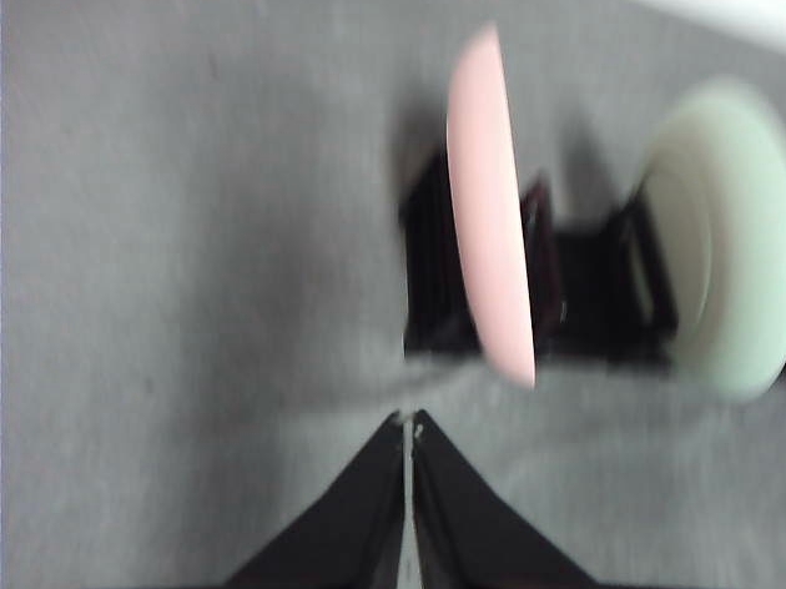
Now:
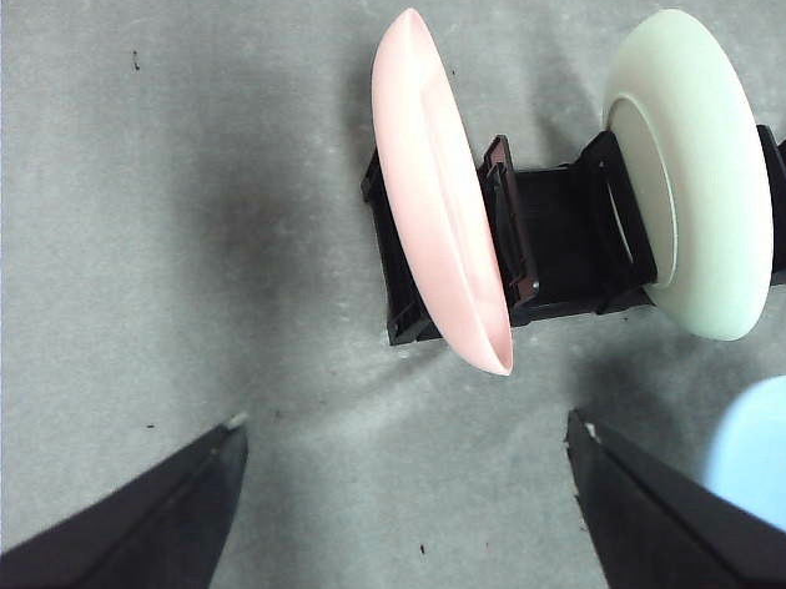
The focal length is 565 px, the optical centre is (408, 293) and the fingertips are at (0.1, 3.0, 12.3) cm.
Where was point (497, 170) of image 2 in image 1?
[534, 210]
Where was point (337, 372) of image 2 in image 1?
[348, 370]
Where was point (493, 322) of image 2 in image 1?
[527, 331]
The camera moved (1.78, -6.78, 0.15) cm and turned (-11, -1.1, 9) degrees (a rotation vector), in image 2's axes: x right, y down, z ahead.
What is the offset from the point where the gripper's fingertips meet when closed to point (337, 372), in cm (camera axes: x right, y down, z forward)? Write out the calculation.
Match in image 1: (348, 370)
Lens distortion: small
Without the rotation = (348, 370) rotated by (11, 1.1, -9) degrees = (364, 269)
Parallax in y = 269 - 372 = -103 px
Pixels from centre = 269 - 293 = -24 px
Depth = (focal length * move down - pixels from centre * move ahead) / parallax = (565 * (-6.78) - (-24) * 0.15) / (-103) = (-3830.7 - (-3.6)) / (-103) = -3827.1 / (-103) = 37.2 cm
Right of the camera = (x - centre x) * depth / focal length = (337 - 408) * 37.2 / 565 = -4.7 cm
Down from the camera = (y - centre y) * depth / focal length = (372 - 293) * 37.2 / 565 = 5.2 cm
Offset = (right, down, depth) - fingertips = (-4.7, 5.2, 37.2) - (0.1, 3.0, 12.3) = (-4.8, 2.2, 24.9) cm
Would the fingertips close on that exact spot? no
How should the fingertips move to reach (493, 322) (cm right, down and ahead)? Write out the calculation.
Match in image 1: (527, 331)
Lens distortion: small
Without the rotation = (527, 331) rotated by (11, 1.1, -9) degrees = (535, 202)
Parallax in y = 202 - 322 = -120 px
Pixels from centre = 202 - 293 = -91 px
Depth = (focal length * move down - pixels from centre * move ahead) / parallax = (565 * (-6.78) - (-91) * 0.15) / (-120) = (-3830.7 - (-13.65)) / (-120) = -3817.05 / (-120) = 31.8 cm
Right of the camera = (x - centre x) * depth / focal length = (493 - 408) * 31.8 / 565 = 4.8 cm
Down from the camera = (y - centre y) * depth / focal length = (322 - 293) * 31.8 / 565 = 1.6 cm
Offset = (right, down, depth) - fingertips = (4.8, 1.6, 31.8) - (0.1, 3.0, 12.3) = (4.7, -1.4, 19.5) cm
Would the fingertips close on that exact spot? no
